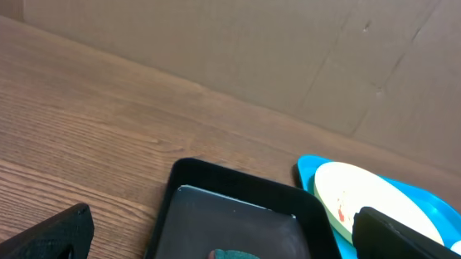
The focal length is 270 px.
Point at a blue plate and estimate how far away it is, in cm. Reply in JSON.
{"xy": [453, 229], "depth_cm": 44.5}
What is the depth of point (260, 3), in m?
0.539
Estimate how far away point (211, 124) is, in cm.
48.8
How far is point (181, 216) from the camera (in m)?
0.296
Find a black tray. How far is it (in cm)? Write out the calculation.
Position in the image: (274, 227)
Edge pixels: (158, 215), (326, 215)
Apparent size = 326 - 158 = 168 px
Real size ≈ 19.2 cm
Distance = focal length × real size / apparent size = 270 × 19.2 / 168 = 30.9 cm
